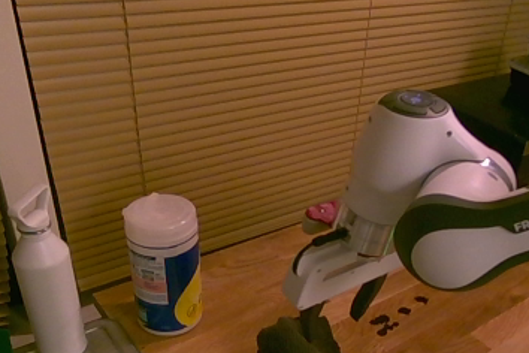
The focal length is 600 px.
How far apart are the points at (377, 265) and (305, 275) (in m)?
0.118
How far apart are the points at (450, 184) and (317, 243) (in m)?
0.162
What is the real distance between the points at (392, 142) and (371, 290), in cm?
26.6
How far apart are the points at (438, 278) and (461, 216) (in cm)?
6.4
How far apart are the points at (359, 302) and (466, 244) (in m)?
0.321
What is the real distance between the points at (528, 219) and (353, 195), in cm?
20.6
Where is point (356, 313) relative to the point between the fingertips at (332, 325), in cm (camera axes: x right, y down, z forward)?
3.4, -1.4, 1.8
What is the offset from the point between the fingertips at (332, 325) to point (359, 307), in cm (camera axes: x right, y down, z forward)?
3.8, -2.4, 0.9
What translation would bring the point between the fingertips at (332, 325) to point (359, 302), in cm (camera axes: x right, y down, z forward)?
3.7, -3.0, 0.7
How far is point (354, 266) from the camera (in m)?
0.716
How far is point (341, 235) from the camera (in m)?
0.673
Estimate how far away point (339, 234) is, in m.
0.672
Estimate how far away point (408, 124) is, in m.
0.580
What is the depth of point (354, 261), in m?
0.707
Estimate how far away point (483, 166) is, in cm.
59.9
